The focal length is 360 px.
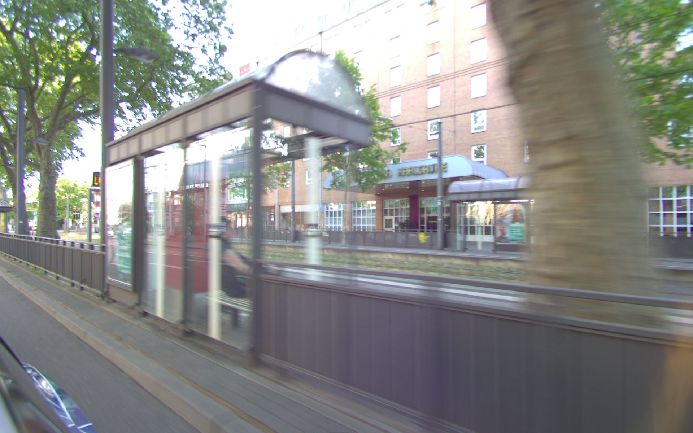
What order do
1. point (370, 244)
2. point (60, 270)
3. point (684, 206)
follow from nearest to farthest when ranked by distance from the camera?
1. point (60, 270)
2. point (370, 244)
3. point (684, 206)

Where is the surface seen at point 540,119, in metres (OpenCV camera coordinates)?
(1.46, -0.68, 2.63)

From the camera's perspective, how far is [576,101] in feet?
8.05

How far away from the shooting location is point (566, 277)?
33.7 feet

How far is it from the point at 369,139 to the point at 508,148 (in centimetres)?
2612

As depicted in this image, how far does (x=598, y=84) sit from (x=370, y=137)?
2.53 m

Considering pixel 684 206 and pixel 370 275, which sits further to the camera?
pixel 684 206

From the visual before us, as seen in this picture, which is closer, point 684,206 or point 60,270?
point 60,270

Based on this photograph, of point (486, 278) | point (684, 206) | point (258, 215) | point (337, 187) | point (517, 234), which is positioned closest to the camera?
point (258, 215)

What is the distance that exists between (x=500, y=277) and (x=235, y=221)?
8.84 metres

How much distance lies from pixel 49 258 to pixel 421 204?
2467 centimetres

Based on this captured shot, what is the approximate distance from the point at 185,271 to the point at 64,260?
104 inches

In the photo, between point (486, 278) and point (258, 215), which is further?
point (486, 278)

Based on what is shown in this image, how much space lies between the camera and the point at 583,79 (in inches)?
95.8

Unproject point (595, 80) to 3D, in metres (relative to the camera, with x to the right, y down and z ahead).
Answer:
(1.71, -0.88, 2.43)

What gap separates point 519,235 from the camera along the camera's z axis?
50.3 feet

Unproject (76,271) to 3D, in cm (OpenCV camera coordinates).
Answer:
(-537, 110, 730)

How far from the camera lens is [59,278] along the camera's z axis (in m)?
8.78

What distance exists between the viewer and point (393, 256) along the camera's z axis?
15805mm

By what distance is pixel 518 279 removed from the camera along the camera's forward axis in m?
10.1

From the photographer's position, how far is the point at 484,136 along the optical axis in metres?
28.5

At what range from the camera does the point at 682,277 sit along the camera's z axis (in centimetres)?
965

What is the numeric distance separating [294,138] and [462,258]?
10.2m
